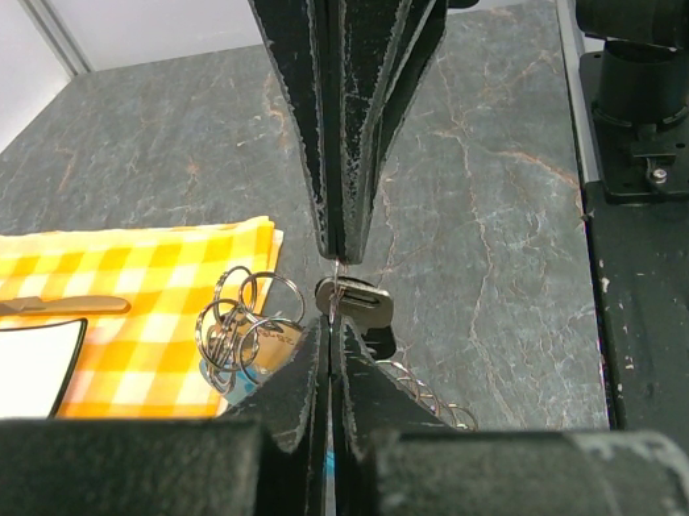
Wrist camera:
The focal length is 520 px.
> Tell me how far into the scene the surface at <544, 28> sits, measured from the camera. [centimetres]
55.7 cm
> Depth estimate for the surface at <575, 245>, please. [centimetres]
35.6 cm
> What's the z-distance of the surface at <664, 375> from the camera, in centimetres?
28.1 cm
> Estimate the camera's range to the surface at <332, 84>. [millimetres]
116 mm
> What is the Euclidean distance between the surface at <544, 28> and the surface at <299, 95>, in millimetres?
537 mm
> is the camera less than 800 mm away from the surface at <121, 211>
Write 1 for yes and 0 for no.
1
